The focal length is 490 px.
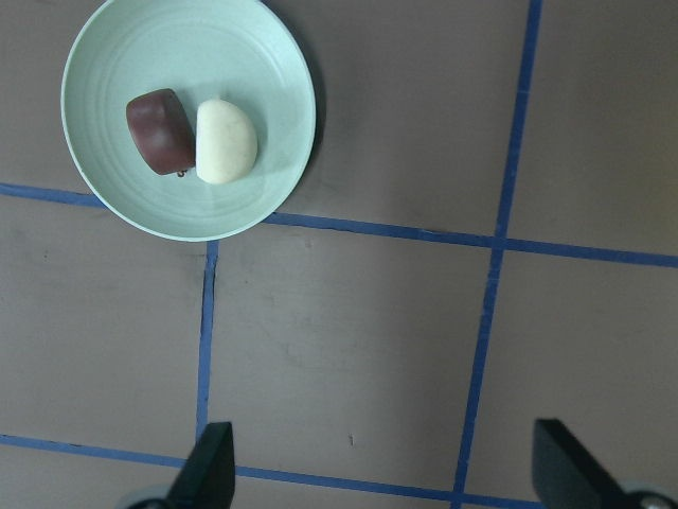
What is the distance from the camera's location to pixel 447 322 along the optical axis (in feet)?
1.39

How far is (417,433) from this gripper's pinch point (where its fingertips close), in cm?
30.8

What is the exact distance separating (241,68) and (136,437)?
345 mm

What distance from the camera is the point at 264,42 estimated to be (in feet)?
1.26

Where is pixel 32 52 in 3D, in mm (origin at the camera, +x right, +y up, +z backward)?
(-254, 164, -398)

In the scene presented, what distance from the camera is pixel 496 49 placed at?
382 millimetres

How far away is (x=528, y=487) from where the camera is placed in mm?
450

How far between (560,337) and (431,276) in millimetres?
125

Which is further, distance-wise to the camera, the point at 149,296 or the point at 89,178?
the point at 149,296

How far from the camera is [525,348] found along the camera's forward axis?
0.43 meters

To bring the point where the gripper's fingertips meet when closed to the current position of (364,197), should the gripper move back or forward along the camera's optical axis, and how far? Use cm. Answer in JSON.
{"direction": "forward", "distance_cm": 24.7}

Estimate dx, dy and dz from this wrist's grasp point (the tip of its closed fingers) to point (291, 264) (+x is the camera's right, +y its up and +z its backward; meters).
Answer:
(-0.056, 0.049, -0.260)

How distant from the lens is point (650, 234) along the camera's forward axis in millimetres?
403

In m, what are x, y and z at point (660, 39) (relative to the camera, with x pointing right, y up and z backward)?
(0.245, 0.165, -0.376)

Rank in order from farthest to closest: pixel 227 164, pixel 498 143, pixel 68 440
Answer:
pixel 68 440
pixel 498 143
pixel 227 164

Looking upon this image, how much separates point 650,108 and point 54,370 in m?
0.56

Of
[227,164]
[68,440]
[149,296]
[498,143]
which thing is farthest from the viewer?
[68,440]

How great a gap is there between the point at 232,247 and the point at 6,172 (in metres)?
0.20

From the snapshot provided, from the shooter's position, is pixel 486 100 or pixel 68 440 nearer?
pixel 486 100

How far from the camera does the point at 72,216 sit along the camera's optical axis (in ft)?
1.38

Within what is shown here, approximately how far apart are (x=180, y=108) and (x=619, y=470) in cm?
49.2

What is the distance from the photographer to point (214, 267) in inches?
16.71

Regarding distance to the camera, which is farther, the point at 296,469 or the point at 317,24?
the point at 296,469

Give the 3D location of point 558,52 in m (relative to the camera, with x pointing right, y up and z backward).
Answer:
(0.168, 0.157, -0.381)

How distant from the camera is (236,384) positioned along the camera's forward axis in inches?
17.46

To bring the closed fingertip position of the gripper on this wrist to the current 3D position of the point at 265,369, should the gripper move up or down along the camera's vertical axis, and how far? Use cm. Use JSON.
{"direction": "down", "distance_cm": 4.5}

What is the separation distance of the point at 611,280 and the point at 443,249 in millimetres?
144
